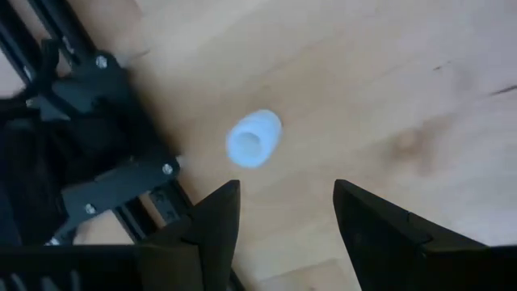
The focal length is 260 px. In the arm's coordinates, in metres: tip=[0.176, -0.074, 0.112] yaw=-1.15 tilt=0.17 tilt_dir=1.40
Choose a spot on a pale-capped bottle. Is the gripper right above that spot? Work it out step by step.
Pale-capped bottle: pixel (254, 138)
Spot straight below the gripper: (293, 133)
Offset right in the image ≈ -0.025 m
Offset up in the image ≈ 0.007 m
Image right, in the arm's axes = (cos(yaw), sin(yaw)) = (cos(-1.15), sin(-1.15)) = (0.408, -0.913)
Image up, in the arm's axes = (-sin(yaw), cos(yaw)) = (0.913, 0.408)
Move = offset right · image right + offset up · image up = -0.025 · (0.408, -0.913) + 0.007 · (0.913, 0.408) = (-0.004, 0.026) m
Target = tip + move = (0.176, -0.074) + (-0.004, 0.026) = (0.172, -0.048) m
Length of the move = √((-0.004)² + 0.026²) = 0.026 m
Lined up (within 0.02 m)? 0.026 ≥ 0.02, so no
